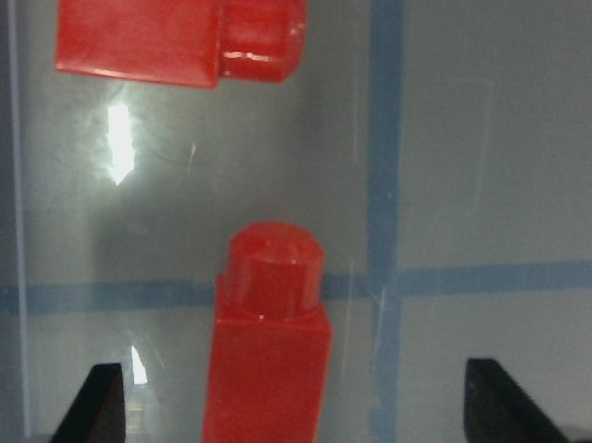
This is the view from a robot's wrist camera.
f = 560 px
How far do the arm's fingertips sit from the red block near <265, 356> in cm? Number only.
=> 1.8
